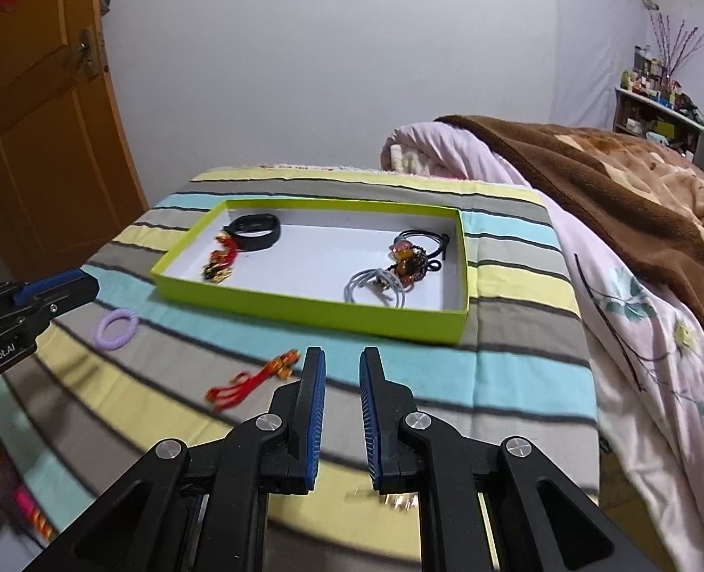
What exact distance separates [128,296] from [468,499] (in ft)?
1.176

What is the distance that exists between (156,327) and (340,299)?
0.565 feet

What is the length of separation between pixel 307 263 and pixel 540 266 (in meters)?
0.233

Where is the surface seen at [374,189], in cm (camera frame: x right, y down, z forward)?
(3.1, -12.9, 42.9)

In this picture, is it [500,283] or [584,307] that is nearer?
[500,283]

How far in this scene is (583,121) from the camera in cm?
145.1

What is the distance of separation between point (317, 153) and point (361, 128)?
0.734 ft

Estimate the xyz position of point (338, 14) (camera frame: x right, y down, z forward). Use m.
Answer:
(-0.041, -1.063, 0.958)

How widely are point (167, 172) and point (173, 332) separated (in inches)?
51.16

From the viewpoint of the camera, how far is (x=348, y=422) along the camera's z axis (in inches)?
7.65

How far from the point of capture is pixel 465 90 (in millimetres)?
1255

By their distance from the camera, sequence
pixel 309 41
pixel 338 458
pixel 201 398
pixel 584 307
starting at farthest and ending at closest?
1. pixel 309 41
2. pixel 584 307
3. pixel 201 398
4. pixel 338 458

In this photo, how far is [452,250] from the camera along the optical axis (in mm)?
314

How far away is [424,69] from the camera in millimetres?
1170

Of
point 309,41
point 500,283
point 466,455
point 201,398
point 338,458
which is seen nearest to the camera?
point 466,455

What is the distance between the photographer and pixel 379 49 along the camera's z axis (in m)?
1.086

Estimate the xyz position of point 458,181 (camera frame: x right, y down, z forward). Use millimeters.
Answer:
(155, -150, 440)

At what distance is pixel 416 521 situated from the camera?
14.3cm

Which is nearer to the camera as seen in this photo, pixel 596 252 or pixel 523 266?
pixel 523 266

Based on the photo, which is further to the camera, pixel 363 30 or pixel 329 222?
pixel 363 30

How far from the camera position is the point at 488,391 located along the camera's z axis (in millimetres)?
200

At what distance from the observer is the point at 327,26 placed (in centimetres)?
98.8

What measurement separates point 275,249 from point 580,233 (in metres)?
0.420
